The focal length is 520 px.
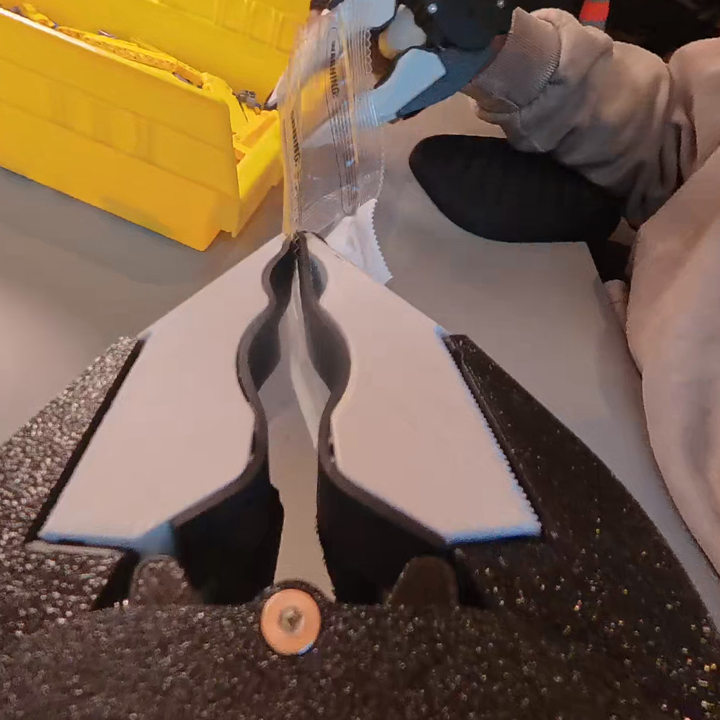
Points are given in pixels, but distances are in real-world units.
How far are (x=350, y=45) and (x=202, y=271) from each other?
0.160 metres

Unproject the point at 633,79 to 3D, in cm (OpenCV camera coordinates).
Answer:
(20.7, -22.0, 39.5)

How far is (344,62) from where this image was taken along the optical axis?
15.6 cm

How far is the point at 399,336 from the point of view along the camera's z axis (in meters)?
0.099

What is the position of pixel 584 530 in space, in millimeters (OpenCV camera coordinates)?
(27, 20, 72)

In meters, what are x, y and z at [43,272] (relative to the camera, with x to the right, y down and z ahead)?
(-0.163, -0.047, 0.245)

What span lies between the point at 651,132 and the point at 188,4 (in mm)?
376

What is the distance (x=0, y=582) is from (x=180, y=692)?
0.086 ft

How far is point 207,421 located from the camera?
0.079 metres

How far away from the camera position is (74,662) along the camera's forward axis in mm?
51

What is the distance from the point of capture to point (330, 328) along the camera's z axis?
0.102 metres

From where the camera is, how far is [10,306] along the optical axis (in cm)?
22.7

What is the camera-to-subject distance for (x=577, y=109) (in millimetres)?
400

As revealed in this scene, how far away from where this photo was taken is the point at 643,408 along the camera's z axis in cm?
33.9

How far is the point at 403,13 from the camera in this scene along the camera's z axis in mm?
302
